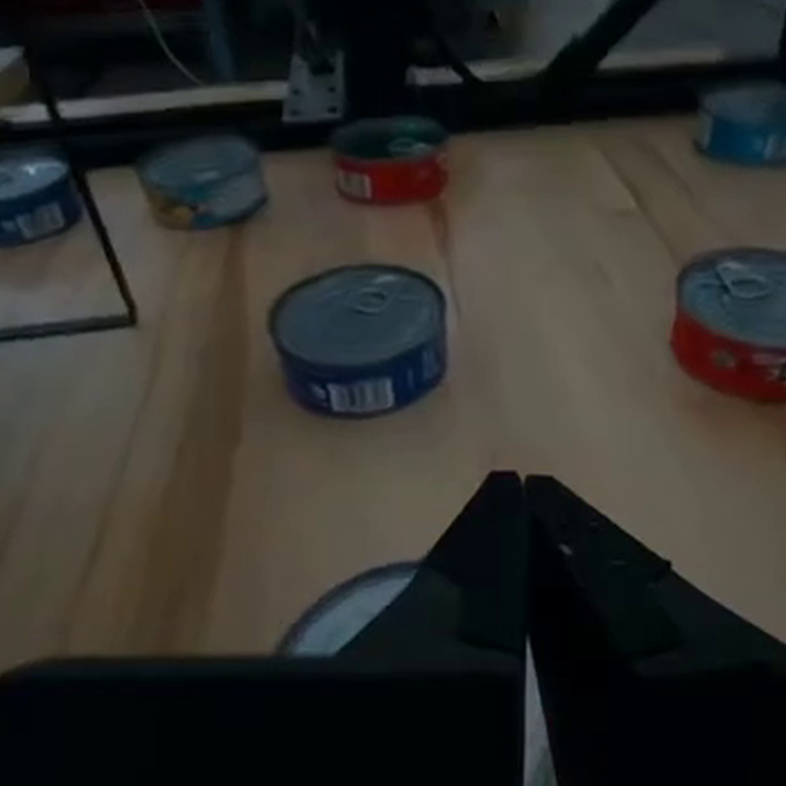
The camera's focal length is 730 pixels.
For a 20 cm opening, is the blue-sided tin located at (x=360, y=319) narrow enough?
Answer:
Yes
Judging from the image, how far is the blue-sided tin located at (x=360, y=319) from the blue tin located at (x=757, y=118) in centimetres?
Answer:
Roughly 35.1 cm.
